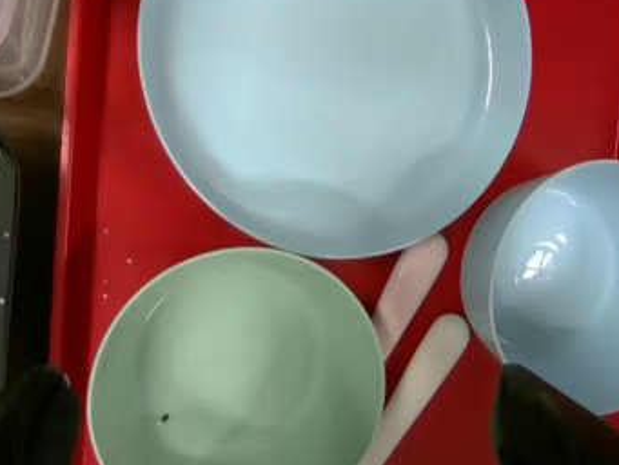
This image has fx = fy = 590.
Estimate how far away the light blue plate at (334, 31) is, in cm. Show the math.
Actual size ≈ 18.0 cm
Edge pixels: (140, 58), (529, 58)
Size in pixels = 529 - 140 = 389 px
Distance = focal length × actual size / size in pixels = 590 × 18.0 / 389 = 27.3 cm
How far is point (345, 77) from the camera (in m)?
0.282
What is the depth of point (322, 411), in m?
0.279
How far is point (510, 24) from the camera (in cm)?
27.9
